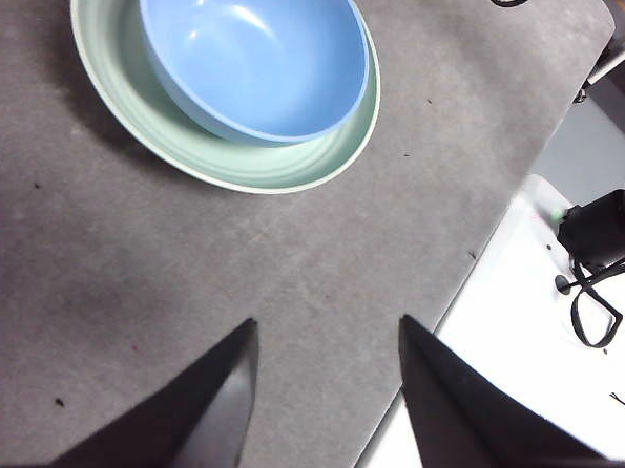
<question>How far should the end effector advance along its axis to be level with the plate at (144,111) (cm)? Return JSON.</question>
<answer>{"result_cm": 21.5}</answer>
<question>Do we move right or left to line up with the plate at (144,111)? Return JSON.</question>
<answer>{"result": "left"}</answer>
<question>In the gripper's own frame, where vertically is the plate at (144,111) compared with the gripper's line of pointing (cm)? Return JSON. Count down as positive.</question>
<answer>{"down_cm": -2.5}</answer>
